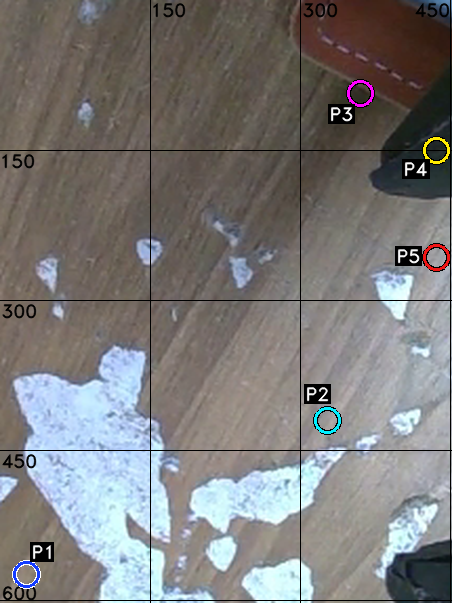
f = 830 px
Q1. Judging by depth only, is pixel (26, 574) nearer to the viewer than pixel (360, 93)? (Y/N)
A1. N.

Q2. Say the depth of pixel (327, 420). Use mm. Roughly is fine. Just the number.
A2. 152

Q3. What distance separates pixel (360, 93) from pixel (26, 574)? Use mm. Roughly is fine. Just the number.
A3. 112

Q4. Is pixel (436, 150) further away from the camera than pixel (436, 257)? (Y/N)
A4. N.

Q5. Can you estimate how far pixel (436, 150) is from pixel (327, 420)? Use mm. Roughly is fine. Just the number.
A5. 76

